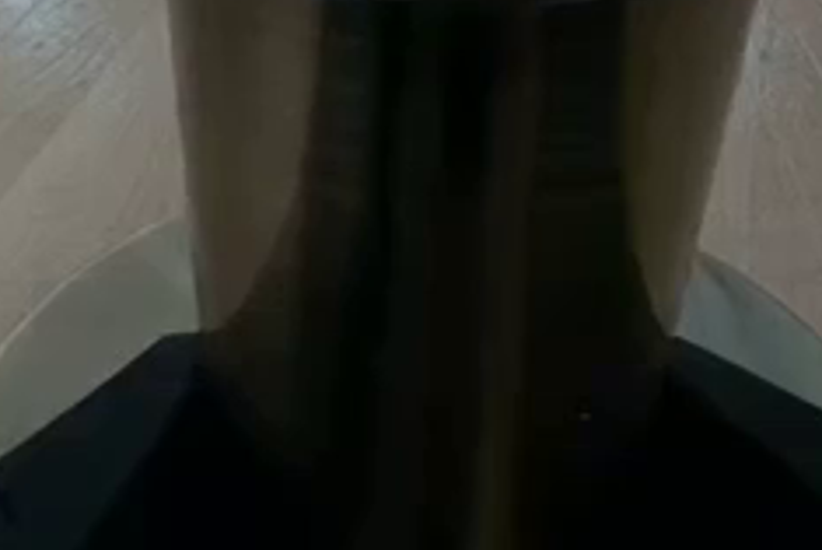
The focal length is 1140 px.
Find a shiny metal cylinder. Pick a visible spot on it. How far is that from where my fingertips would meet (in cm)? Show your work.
Where the fingertips would meet: at (423, 390), depth ≈ 11.0 cm
Shiny metal cylinder: at (445, 134), depth ≈ 6.8 cm
Ahead = object depth - fingertip depth = 6.8 - 11.0 = -4.2 cm
Right of the fingertips ≈ -0.3 cm
Down from the fingertips ≈ -2.2 cm
Total distance = sqrt(ahead^2 + right^2 + down^2) = sqrt((-4.2)^2 + (-0.3)^2 + (-2.2)^2) = 4.8 cm
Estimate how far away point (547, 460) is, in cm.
8.7
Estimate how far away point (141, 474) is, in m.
0.077
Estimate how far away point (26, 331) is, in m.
0.141
